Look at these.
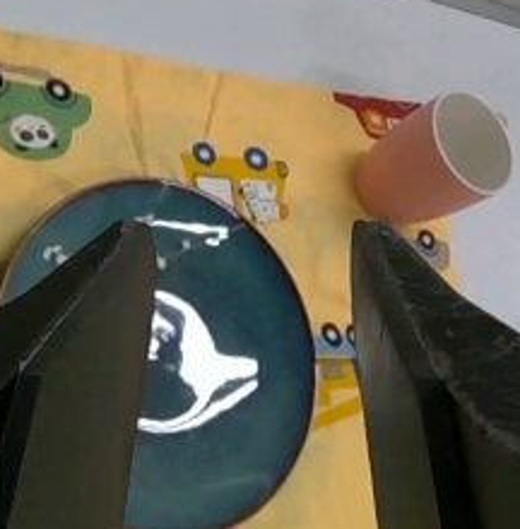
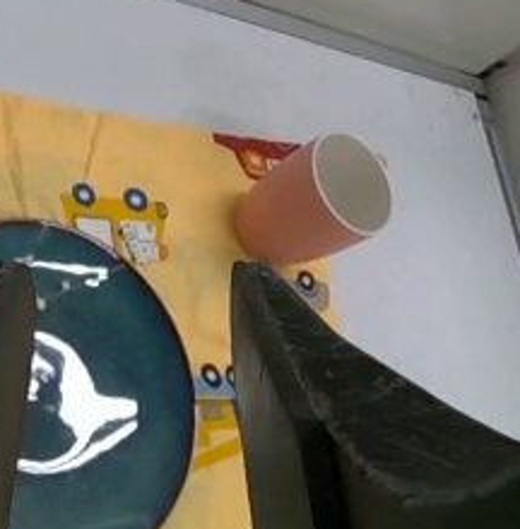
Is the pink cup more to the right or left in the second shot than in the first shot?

Left

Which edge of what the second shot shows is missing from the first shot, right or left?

Right

